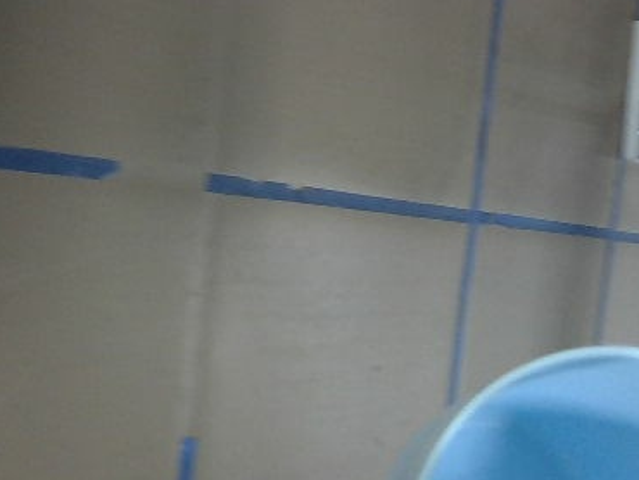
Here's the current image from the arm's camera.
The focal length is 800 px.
how far away is point x=363, y=401 from the camera in this shot 21.1 inches
Say which is more distant from the camera: point x=610, y=404 or point x=361, y=239. point x=361, y=239
i need the depth for point x=349, y=204 19.6 inches
Determine the additional camera distance of point x=460, y=183 over point x=180, y=434. 5.9 inches
I need to know: is point x=303, y=399 over 8 inches from the camera? Reply YES or NO. YES
Any idea how far point x=361, y=239 is from point x=180, y=434? 6.6 inches
In three-dimensional space, how far apart are point x=460, y=183 and point x=610, y=404? 16.0 inches
